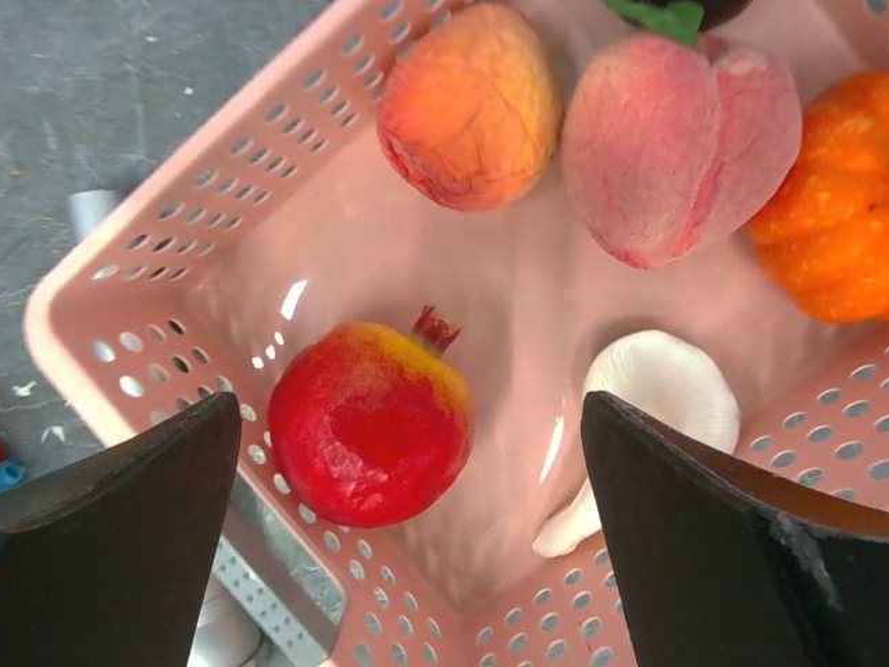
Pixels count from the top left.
[request] Trimming one side off the image so that the part of the pink basket at [109, 334] is cut out, which side goes, the left or right?
[reply] left
[request] Sweeping upward from the bottom border of the picture, would the red fruit at [370, 424] be reached after the orange-yellow fruit at [470, 104]?
[reply] no
